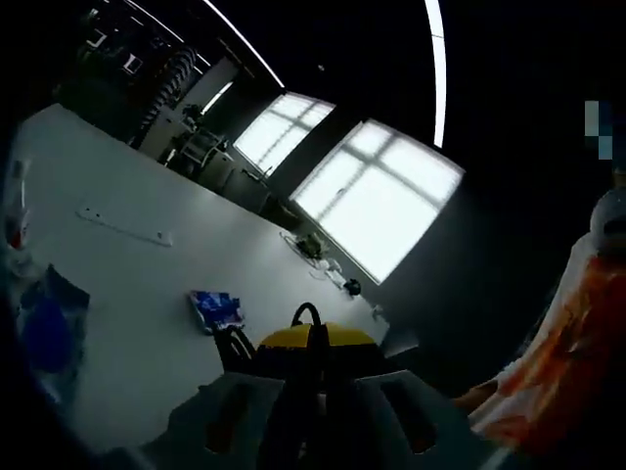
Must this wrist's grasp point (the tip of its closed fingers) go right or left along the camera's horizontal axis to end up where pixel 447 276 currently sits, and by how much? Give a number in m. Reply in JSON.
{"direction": "right", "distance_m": 1.381}

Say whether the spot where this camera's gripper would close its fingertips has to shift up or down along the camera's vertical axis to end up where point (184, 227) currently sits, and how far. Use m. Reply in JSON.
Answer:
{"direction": "up", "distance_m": 0.065}

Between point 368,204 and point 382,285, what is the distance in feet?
3.354

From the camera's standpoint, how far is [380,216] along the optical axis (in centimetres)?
242.5

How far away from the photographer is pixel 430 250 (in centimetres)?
202.7

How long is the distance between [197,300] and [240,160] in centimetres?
393.0

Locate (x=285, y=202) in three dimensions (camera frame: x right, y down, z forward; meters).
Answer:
(-0.497, -0.441, 2.984)

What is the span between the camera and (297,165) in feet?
10.163

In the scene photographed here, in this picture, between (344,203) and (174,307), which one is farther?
(344,203)

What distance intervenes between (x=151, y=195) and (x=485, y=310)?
2.750m

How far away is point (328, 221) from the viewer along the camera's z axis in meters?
2.696

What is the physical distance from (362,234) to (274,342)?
7.984ft

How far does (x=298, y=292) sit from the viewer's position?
87.5 cm

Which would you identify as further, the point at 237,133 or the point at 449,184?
the point at 237,133

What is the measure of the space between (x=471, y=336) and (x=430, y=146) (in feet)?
8.006

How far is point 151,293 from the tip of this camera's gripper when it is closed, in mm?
367

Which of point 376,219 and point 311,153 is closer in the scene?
point 376,219

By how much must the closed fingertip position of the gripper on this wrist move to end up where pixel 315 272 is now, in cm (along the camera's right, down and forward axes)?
(-2.0, 21.4, 120.7)

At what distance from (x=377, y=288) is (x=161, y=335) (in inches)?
85.26

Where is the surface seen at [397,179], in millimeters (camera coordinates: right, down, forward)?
(1011, -674, 2459)

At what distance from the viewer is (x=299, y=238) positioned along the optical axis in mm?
1894

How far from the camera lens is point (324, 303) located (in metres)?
0.989

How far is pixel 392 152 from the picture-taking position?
102.00 inches

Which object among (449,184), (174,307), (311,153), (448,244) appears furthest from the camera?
(311,153)

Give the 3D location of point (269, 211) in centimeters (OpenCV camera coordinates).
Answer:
(-60.7, -26.0, 247.6)

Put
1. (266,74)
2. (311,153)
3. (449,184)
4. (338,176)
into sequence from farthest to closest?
(266,74)
(311,153)
(338,176)
(449,184)

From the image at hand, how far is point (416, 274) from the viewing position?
79.50 inches
